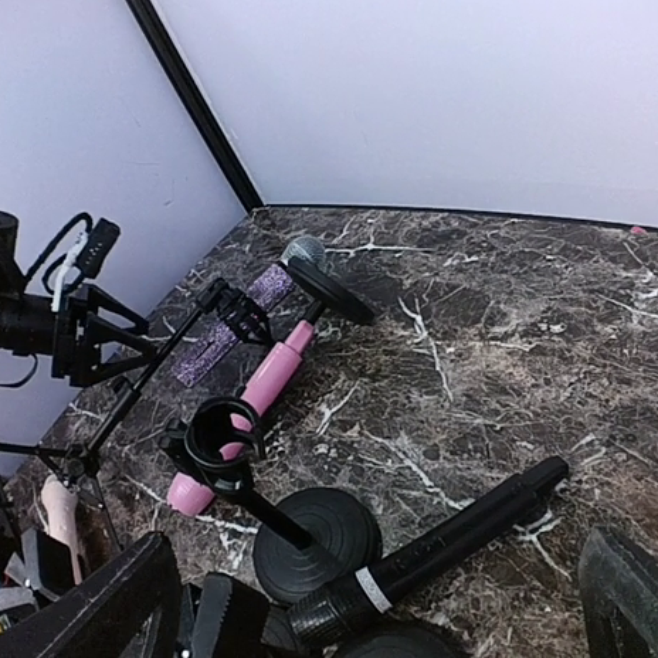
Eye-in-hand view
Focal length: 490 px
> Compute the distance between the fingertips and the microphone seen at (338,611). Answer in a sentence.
I estimate 247 mm.
